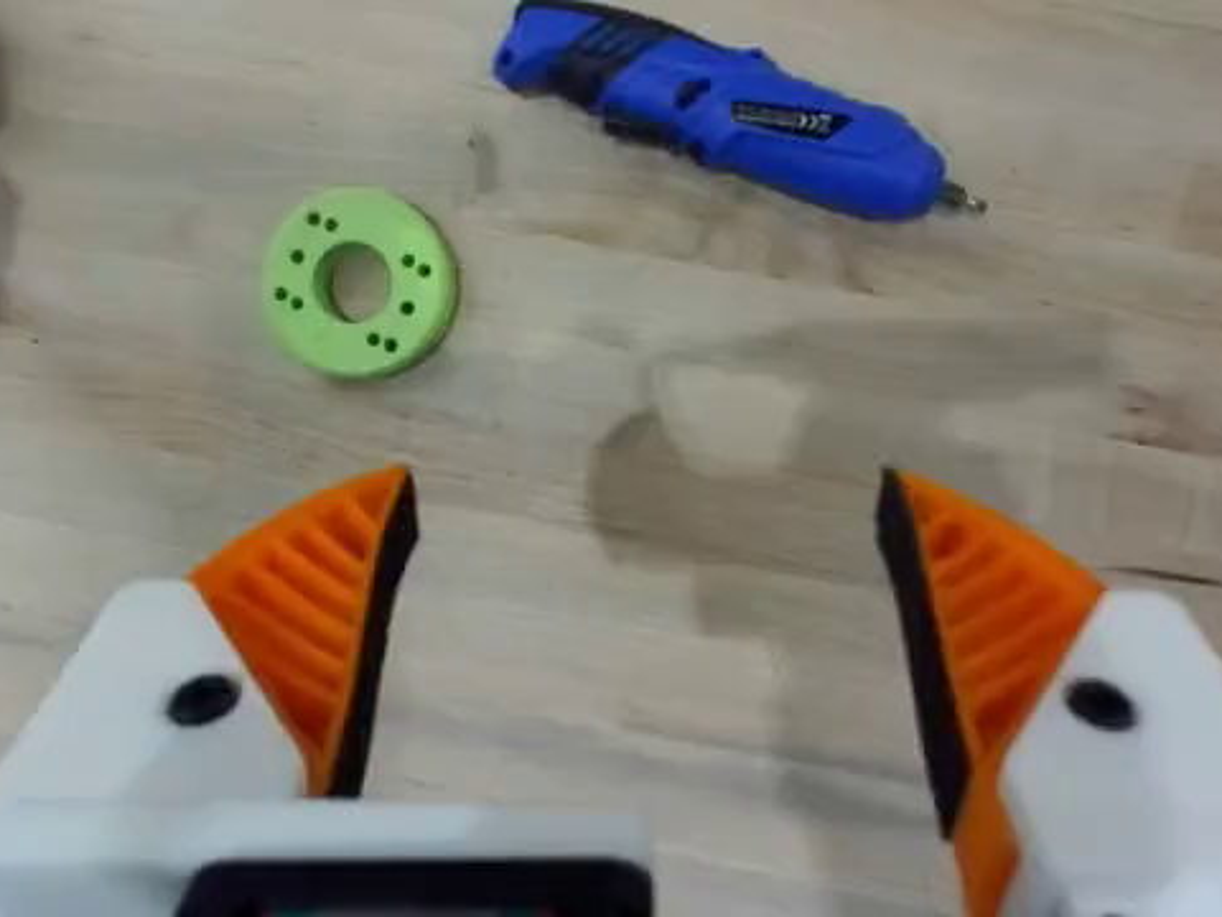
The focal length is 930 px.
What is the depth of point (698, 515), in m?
0.450
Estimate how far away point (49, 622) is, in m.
0.471
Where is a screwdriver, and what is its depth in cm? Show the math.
Location: (721, 103)
Edge pixels: (722, 171), (762, 55)
Apparent size = √((762 − 722)² + (171 − 55)²) = 123 px
True size ≈ 5.2 cm
Distance = focal length × true size / apparent size = 930 × 5.2 / 123 = 39.3 cm
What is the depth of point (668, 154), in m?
0.443
